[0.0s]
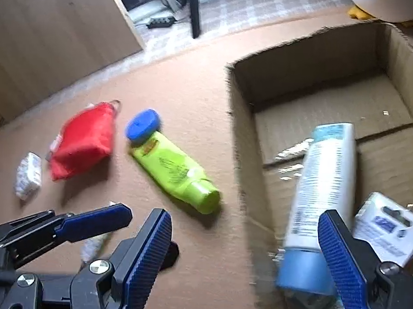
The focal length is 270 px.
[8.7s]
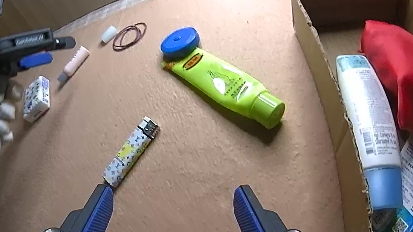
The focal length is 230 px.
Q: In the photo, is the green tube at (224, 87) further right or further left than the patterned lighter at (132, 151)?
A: right
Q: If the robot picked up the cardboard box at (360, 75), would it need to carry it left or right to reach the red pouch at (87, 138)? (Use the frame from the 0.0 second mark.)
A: left
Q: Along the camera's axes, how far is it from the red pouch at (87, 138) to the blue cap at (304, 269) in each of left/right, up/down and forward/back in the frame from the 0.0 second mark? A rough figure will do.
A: 10 inches right, then 4 inches down, then 6 inches back
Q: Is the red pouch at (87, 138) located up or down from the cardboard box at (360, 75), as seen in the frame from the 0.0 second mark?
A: down
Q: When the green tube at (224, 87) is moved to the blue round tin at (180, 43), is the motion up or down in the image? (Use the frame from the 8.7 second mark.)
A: up
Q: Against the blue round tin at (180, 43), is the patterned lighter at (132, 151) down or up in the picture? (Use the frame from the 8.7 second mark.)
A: down
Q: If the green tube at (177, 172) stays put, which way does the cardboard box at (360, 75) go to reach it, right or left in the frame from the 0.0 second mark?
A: left
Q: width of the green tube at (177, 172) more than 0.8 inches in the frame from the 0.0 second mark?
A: yes
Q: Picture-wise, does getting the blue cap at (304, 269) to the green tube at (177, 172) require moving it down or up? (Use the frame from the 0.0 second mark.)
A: up
